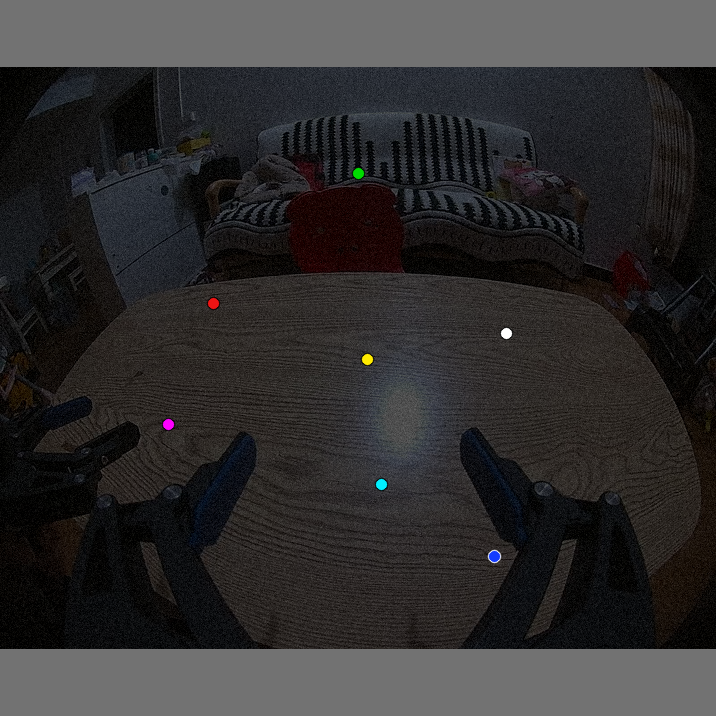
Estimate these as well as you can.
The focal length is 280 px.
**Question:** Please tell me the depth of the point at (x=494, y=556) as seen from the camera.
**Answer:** It's 6.1 in away.

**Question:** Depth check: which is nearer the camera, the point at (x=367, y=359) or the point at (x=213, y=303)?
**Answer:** The point at (x=367, y=359), I think.

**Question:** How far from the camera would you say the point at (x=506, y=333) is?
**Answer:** Approximately 13.8 in.

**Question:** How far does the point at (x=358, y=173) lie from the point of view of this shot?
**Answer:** The depth is 46.8 in.

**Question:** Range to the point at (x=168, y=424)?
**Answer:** It's roughly 10.4 in from the lens.

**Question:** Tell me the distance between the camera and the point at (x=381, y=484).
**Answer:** Close to 8.5 in.

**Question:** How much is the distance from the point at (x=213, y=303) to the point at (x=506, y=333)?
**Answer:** I'd say 19.8 in.

